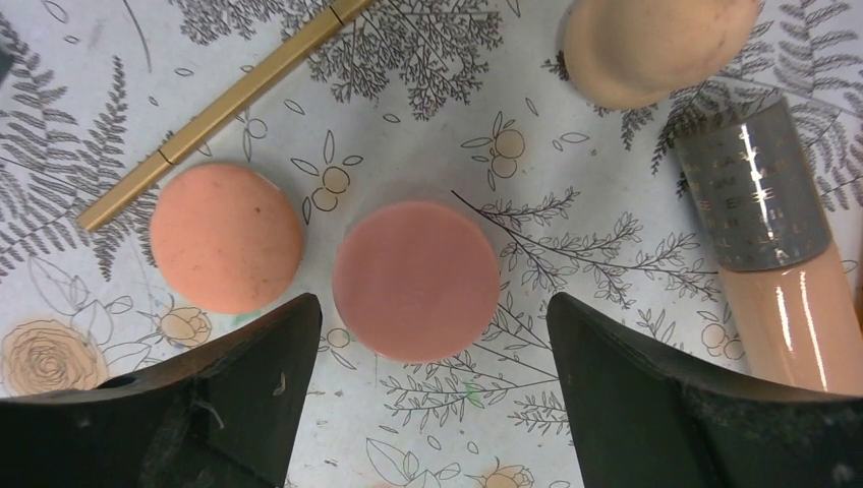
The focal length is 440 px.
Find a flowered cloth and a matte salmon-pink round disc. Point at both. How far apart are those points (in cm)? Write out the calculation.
Flowered cloth: pixel (662, 290), depth ≈ 16.0 cm
Matte salmon-pink round disc: pixel (417, 277), depth ≈ 14.2 cm
Gap in the image plane ≈ 8.9 cm
Depth gap = 16.0 − 14.2 = 1.8 cm
Straight-line distance = √(gap in the image plane² + depth gap²) = √(8.9² + 1.8²) = 9.1 cm
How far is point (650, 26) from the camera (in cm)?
9.8
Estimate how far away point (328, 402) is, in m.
0.171
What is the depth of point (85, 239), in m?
0.158
